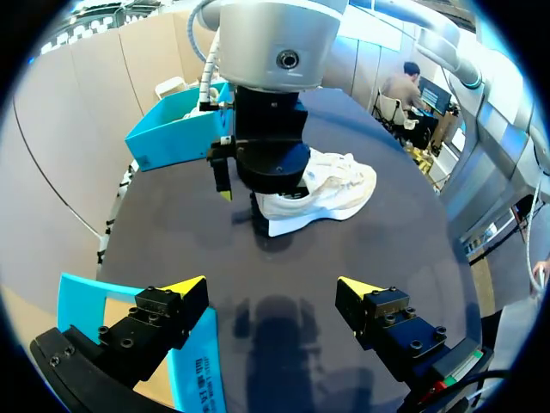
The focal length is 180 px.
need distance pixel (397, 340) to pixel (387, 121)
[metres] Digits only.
2.392
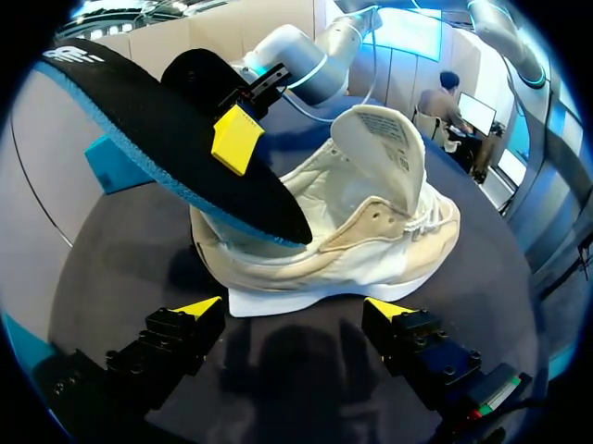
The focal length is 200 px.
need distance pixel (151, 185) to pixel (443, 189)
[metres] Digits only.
0.590
